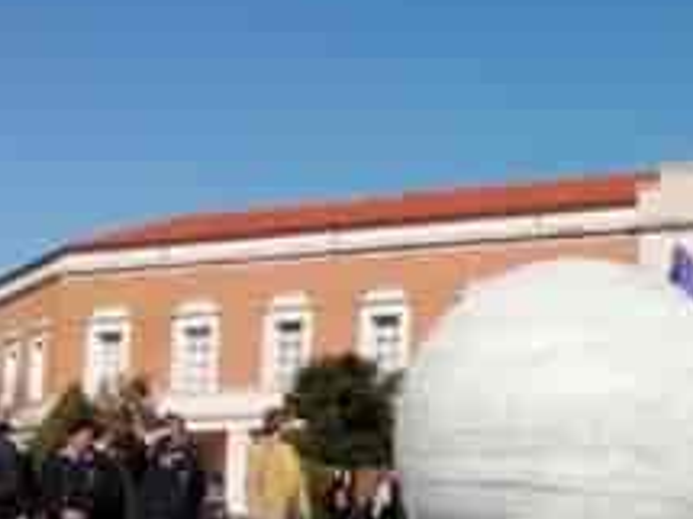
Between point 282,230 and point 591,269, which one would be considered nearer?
point 591,269

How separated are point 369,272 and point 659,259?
8429 millimetres

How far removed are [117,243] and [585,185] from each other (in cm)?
1415

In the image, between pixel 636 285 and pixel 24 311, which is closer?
pixel 636 285

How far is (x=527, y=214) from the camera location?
3790cm

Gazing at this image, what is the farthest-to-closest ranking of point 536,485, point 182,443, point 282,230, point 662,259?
point 282,230
point 662,259
point 182,443
point 536,485

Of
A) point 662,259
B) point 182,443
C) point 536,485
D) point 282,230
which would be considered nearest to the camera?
point 536,485

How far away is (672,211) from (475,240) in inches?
225

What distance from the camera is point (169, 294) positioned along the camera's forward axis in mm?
43020

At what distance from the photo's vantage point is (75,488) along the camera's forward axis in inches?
440

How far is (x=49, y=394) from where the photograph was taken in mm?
44991

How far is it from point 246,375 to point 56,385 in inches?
270

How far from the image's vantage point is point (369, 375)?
3533 cm

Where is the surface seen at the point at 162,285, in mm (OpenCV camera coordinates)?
(-5236, 707, 43154)

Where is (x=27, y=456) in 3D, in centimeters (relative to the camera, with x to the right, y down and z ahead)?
(-260, 161, 1256)

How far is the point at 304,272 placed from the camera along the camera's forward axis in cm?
4093

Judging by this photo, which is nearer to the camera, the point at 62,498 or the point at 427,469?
the point at 427,469

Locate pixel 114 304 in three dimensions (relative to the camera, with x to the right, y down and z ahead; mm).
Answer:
(-6711, 1277, 43964)

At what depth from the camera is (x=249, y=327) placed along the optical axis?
41493mm

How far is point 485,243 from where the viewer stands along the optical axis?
38449mm

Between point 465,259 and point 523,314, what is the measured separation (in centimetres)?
3265

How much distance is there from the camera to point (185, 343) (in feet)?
140

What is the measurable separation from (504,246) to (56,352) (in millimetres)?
14773
